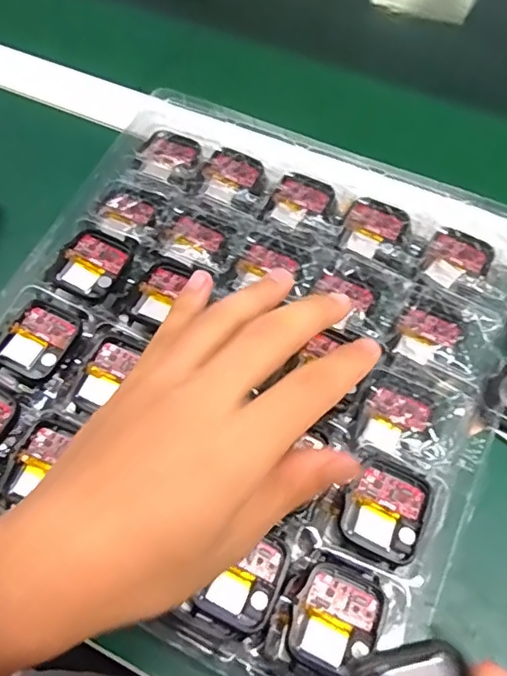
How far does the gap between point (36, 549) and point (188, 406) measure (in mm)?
73

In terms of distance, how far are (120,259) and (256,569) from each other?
18.6cm

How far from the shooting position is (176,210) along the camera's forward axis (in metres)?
0.344

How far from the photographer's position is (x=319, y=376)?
0.216m

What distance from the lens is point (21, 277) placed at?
0.309 meters

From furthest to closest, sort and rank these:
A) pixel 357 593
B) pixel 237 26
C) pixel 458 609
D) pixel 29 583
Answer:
1. pixel 237 26
2. pixel 458 609
3. pixel 357 593
4. pixel 29 583

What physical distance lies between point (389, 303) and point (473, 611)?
164mm

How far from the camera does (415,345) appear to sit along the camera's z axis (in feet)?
1.016

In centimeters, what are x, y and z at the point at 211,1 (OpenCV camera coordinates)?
(-8.8, -66.9, 112.4)

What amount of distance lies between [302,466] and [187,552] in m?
0.054

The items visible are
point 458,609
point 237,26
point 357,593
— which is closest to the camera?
point 357,593

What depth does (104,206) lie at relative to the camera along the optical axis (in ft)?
1.130

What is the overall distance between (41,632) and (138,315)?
0.540ft

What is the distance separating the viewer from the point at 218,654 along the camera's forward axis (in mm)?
241

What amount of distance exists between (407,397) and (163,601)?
0.541 ft

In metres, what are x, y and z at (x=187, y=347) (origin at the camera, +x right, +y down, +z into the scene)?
(-0.027, 0.004, 0.223)

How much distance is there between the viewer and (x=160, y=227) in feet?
1.107

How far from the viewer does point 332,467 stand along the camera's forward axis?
21.5 centimetres

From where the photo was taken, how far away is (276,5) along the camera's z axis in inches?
45.76

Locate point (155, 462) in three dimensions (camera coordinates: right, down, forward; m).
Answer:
(-0.035, 0.044, 0.188)

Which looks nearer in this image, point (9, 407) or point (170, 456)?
point (170, 456)

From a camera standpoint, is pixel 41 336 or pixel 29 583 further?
pixel 41 336

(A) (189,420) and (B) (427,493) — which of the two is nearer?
(A) (189,420)
